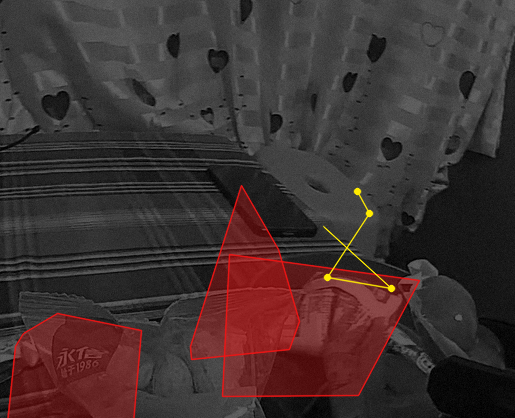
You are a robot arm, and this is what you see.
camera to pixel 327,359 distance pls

0.212 m

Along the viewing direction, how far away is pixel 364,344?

0.213 m

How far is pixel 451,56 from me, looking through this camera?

0.884 m

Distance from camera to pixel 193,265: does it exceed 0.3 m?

yes

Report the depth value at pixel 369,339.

0.215 m

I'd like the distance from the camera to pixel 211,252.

0.420 m

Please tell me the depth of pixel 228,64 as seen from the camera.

0.828 m

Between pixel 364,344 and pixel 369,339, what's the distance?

0.003 m

